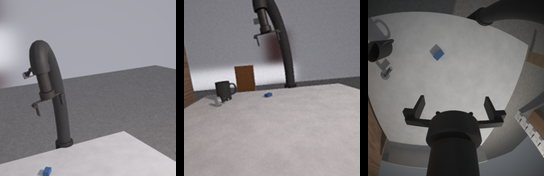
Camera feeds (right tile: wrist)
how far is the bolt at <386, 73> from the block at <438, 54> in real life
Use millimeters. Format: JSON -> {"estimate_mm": 250}
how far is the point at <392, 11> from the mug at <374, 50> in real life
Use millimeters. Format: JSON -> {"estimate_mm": 914}
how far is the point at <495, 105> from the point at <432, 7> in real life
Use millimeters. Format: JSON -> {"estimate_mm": 1145}
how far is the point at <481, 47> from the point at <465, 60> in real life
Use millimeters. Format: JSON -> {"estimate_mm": 98}
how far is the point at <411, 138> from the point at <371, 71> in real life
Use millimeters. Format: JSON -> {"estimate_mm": 557}
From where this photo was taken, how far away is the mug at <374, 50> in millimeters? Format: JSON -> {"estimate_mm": 265}
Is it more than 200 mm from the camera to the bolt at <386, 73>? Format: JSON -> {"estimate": true}
